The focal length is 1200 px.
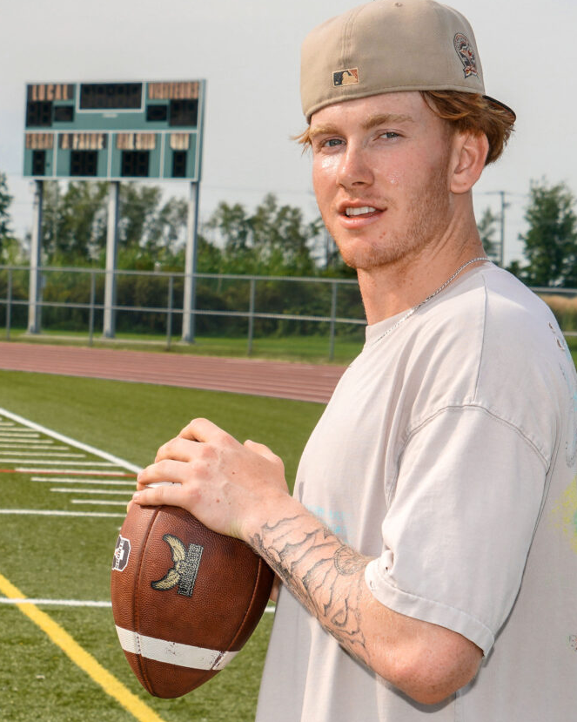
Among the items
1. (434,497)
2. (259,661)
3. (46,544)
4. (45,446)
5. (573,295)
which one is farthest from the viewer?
(573,295)

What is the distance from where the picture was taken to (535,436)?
1.36 meters

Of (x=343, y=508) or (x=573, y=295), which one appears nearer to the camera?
(x=343, y=508)

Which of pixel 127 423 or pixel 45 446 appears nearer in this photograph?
pixel 45 446

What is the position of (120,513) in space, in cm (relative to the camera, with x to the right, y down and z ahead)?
(-119, 108, 847)

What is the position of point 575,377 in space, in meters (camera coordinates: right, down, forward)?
(0.37, 0.02, 1.57)

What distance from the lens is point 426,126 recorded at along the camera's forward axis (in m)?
1.64

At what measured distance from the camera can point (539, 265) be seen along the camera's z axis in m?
72.8

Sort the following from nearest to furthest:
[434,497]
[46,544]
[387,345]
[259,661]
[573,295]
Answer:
[434,497] < [387,345] < [259,661] < [46,544] < [573,295]

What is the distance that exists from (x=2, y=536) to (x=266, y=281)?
26431mm

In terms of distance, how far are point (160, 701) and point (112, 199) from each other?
33.8 m

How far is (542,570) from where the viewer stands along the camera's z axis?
152 centimetres

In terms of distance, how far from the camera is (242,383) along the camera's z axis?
861 inches

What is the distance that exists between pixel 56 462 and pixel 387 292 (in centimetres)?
930

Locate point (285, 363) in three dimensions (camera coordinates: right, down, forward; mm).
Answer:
(-61, 62, 28166)

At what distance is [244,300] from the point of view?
112 ft

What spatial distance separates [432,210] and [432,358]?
30cm

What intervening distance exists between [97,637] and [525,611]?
4.28 meters

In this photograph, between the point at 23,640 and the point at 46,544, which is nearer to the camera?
the point at 23,640

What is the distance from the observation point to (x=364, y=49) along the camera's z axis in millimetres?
1591

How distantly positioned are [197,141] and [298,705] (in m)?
34.1

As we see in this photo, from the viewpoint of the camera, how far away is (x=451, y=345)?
143cm

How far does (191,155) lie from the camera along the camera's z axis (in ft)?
114
